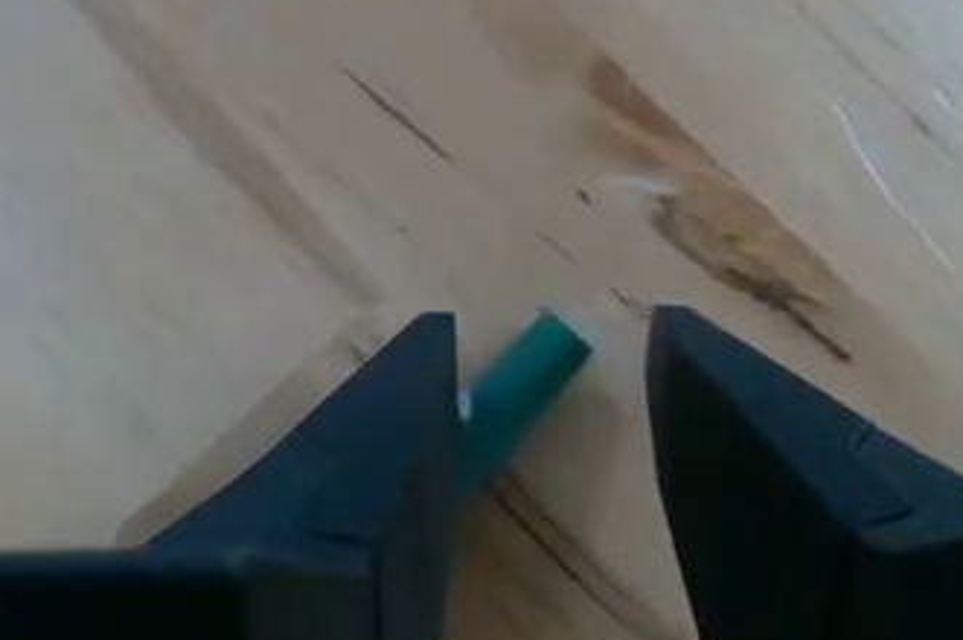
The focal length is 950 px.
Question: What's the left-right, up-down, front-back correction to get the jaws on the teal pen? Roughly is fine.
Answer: Left 3 millimetres, down 8 millimetres, forward 7 millimetres

